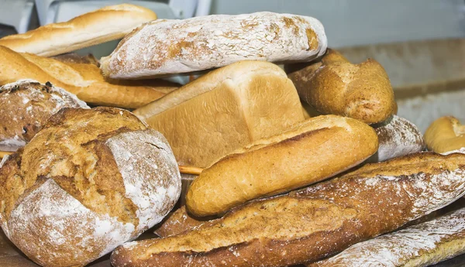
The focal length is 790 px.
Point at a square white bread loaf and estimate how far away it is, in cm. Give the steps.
Position in the image: (224, 111)
Edge pixels: (159, 131), (295, 90)
Size in the image = √((295 − 159)² + (131 − 90)²) = 142 px
Physical size ≈ 18.0 cm
Distance = focal length × physical size ÷ size in the image = 790 × 18.0 ÷ 142 = 100.1 cm
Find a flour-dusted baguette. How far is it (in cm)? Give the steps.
Position in the image: (214, 43)
Edge pixels: (101, 60), (324, 31)
Size in the image = √((324 − 101)² + (60 − 31)²) = 225 px
Physical size ≈ 27.6 cm
Distance = focal length × physical size ÷ size in the image = 790 × 27.6 ÷ 225 = 96.9 cm
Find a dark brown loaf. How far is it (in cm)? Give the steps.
Position in the image: (345, 87)
Edge pixels: (286, 70), (394, 101)
Size in the image = √((394 − 286)² + (101 − 70)²) = 112 px
Physical size ≈ 14.2 cm
Distance = focal length × physical size ÷ size in the image = 790 × 14.2 ÷ 112 = 100.2 cm
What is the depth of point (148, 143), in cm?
92.0
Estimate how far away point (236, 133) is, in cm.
98.5
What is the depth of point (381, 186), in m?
0.902
